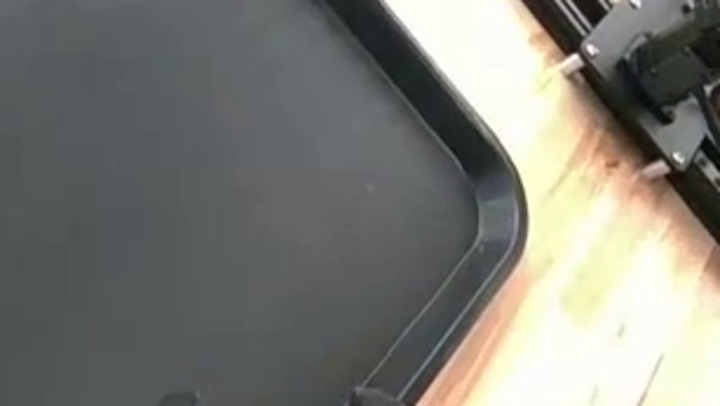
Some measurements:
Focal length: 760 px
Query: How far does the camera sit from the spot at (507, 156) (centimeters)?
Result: 52.5 centimeters.
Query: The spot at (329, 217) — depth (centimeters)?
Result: It's 44.0 centimeters away.
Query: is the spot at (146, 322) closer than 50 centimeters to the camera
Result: yes
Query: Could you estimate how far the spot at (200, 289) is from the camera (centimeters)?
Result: Roughly 36.8 centimeters.
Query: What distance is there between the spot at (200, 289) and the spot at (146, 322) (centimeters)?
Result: About 3.6 centimeters apart.
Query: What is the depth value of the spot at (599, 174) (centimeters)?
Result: 62.8 centimeters or so.
